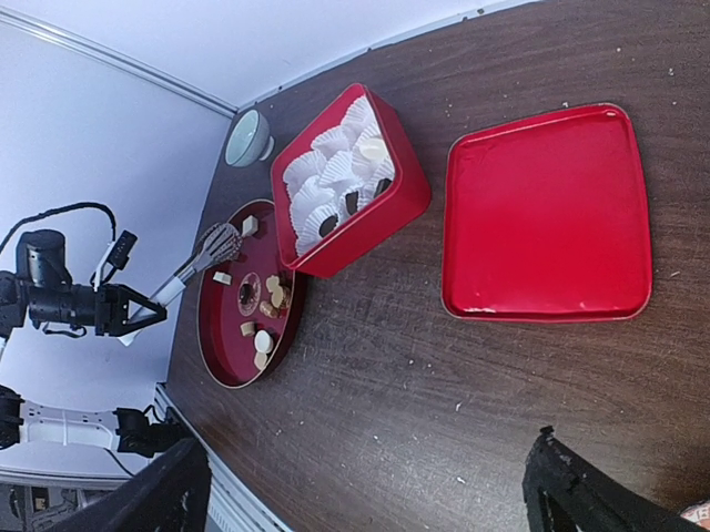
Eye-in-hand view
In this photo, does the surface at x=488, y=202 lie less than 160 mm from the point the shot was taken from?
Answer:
No.
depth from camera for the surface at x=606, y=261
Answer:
About 251 mm.
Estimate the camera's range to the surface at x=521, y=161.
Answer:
About 320 mm.
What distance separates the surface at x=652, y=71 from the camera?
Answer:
About 238 mm.
